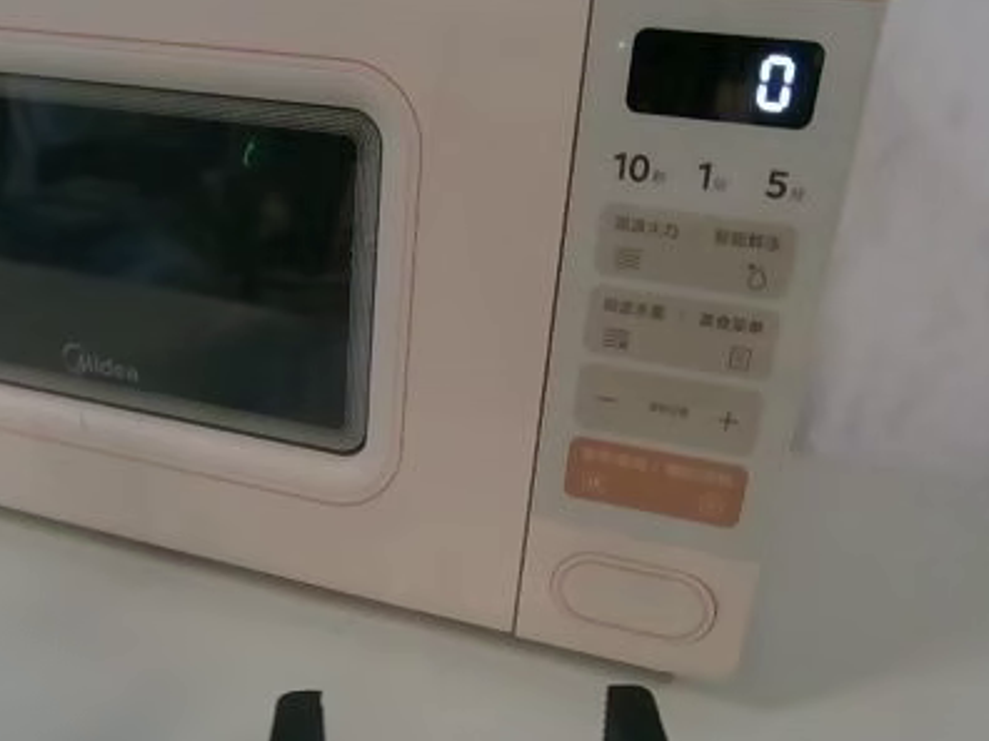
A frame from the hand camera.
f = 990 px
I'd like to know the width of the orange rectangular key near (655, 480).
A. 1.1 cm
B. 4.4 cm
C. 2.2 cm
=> C. 2.2 cm
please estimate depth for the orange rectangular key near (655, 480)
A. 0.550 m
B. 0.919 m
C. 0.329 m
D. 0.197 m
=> C. 0.329 m
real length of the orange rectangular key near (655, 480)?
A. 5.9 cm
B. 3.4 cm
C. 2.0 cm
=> A. 5.9 cm
